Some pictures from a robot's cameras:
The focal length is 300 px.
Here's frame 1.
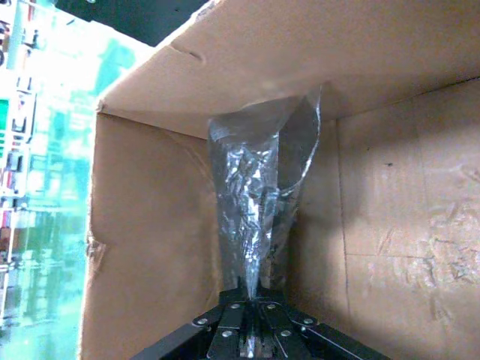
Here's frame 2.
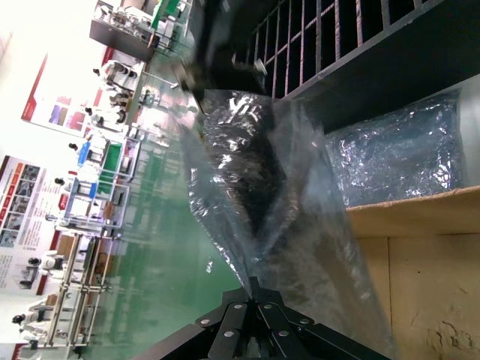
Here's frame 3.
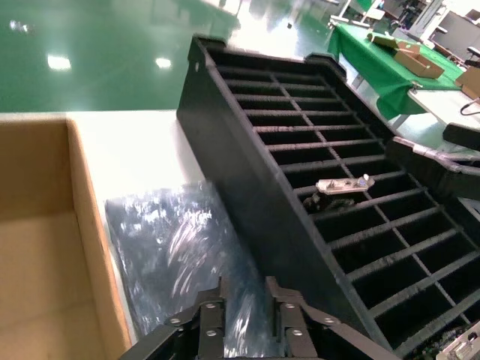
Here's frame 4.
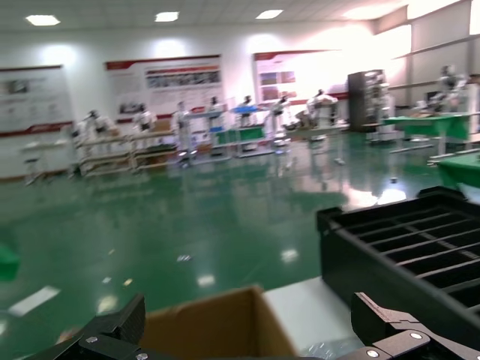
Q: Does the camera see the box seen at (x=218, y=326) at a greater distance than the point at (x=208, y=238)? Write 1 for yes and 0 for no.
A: 0
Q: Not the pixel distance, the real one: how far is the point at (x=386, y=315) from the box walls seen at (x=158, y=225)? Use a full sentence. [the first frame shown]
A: The distance separating the point at (x=386, y=315) and the box walls seen at (x=158, y=225) is roughly 189 mm.
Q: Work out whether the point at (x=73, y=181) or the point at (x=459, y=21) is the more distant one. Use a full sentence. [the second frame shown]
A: Between the point at (x=73, y=181) and the point at (x=459, y=21), the more distant from the lens is the point at (x=73, y=181).
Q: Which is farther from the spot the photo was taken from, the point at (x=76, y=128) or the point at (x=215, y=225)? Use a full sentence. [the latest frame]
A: From the camera's viewpoint, the farther of the point at (x=76, y=128) and the point at (x=215, y=225) is the point at (x=76, y=128).
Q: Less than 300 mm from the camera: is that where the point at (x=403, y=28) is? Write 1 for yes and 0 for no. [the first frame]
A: 1
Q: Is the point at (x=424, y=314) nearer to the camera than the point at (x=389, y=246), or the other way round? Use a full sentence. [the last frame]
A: Depth-wise, of the point at (x=389, y=246) and the point at (x=424, y=314), the nearer is the point at (x=424, y=314).
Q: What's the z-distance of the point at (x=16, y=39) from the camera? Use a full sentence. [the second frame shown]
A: In camera coordinates, the point at (x=16, y=39) has a depth of 6463 mm.
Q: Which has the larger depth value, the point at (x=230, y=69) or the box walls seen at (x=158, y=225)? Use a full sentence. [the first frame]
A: For the point at (x=230, y=69) versus the box walls seen at (x=158, y=225), the deeper object is the box walls seen at (x=158, y=225).
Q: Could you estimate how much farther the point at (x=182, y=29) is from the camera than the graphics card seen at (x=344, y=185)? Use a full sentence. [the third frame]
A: Behind the graphics card seen at (x=344, y=185), at a greater camera distance, sits the point at (x=182, y=29), by 2363 mm.
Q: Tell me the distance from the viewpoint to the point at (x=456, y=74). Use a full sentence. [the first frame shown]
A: As far as I can tell, the point at (x=456, y=74) is 181 mm from the camera.
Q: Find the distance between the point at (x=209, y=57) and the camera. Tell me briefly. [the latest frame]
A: The depth at the point at (x=209, y=57) is 7233 mm.
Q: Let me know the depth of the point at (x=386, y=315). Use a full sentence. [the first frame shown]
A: The estimated depth of the point at (x=386, y=315) from the camera is 206 mm.
